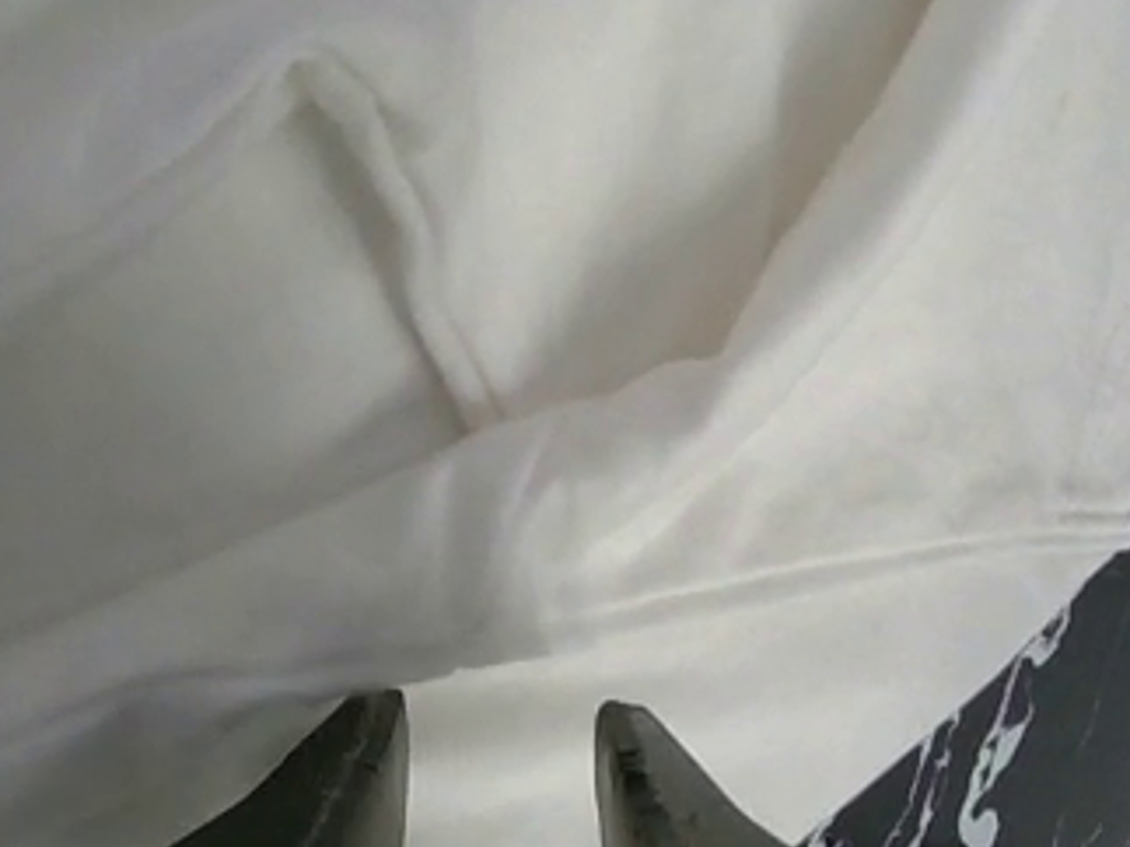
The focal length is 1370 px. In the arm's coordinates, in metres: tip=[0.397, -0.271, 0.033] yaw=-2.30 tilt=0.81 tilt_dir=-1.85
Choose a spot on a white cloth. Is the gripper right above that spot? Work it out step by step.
White cloth: pixel (110, 236)
Going straight down, the gripper lands at: (436, 690)
Error right in the image ≈ -0.030 m
Error up in the image ≈ 0.059 m
Image right, in the arm's axes = (cos(yaw), sin(yaw)) = (cos(-2.30), sin(-2.30)) = (-0.666, -0.746)
Image up, in the arm's axes = (-sin(yaw), cos(yaw)) = (0.746, -0.666)
Move = error right × image right + error up × image up = -0.030 × (-0.666, -0.746) + 0.059 × (0.746, -0.666) = (0.064, -0.017) m
New position = tip + move = (0.397, -0.271) + (0.064, -0.017) = (0.461, -0.288) m
Distance to move = √(0.064² + (-0.017)²) = 0.066 m
Lined up (within 0.02 m)? 0.066 ≥ 0.02, so no
